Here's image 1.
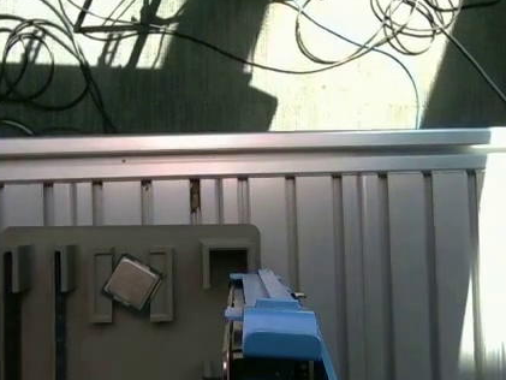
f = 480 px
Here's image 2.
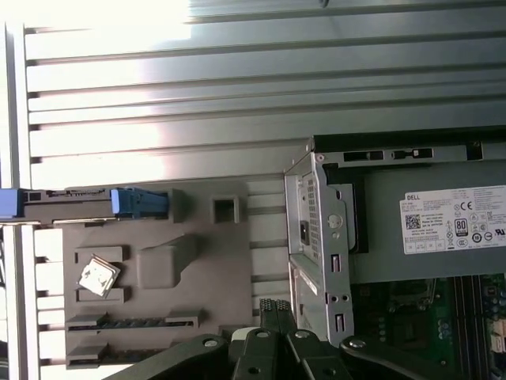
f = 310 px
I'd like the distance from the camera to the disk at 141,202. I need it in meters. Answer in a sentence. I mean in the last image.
I'd estimate 0.251 meters.
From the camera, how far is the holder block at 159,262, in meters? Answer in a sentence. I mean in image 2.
It's 0.226 meters away.
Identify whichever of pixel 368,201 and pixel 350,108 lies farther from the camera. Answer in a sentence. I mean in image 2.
It's pixel 350,108.
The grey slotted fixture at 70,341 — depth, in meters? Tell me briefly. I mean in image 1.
Depth: 0.364 meters.
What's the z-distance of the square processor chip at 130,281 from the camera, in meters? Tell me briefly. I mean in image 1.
Somewhere near 0.363 meters.
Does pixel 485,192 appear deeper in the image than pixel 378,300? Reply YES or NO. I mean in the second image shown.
NO
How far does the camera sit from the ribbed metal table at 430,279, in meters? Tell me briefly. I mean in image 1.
Depth: 0.409 meters.
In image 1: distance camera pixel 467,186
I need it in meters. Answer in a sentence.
Its depth is about 0.419 meters.
